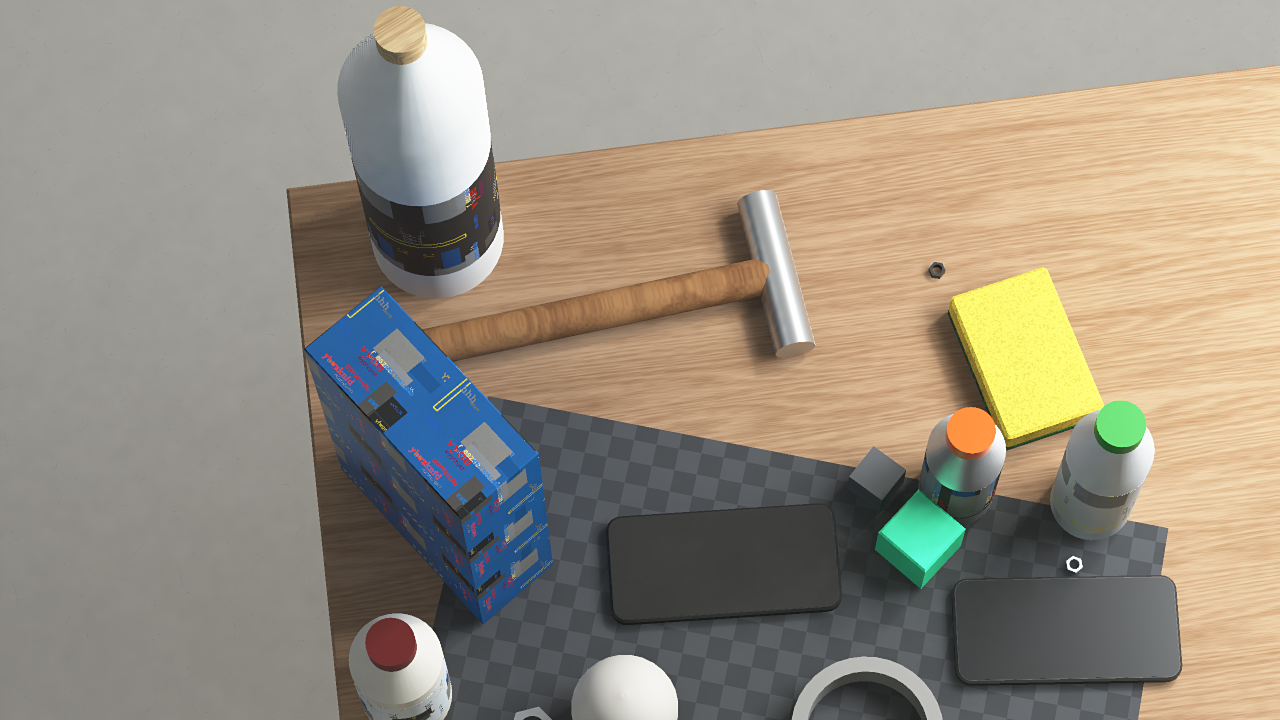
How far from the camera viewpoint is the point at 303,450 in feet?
10.039

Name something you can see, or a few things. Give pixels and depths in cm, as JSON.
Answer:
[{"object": "sponge", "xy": [1024, 357], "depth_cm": 206.1}, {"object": "bottle", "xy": [963, 464], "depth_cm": 195.9}]

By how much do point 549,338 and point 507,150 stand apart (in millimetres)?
1108

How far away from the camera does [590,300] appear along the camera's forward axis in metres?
2.079

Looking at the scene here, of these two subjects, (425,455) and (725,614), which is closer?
(425,455)

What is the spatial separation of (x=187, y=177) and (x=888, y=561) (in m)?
1.315

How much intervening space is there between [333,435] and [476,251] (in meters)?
0.161

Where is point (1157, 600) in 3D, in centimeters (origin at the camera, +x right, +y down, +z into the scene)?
(32.9, 15.3, 202.0)

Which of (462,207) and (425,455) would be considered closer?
(425,455)

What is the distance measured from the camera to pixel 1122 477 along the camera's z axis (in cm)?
193.7

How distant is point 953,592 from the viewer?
2024 millimetres

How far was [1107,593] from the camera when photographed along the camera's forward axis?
2022 millimetres

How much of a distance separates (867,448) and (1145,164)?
27.8 cm

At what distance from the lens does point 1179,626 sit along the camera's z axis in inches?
79.63

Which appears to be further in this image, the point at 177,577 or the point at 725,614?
the point at 177,577

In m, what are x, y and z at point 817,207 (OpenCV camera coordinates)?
(0.119, -0.102, 2.127)

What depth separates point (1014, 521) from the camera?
2.048m

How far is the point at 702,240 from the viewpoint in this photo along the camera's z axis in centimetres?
212.0
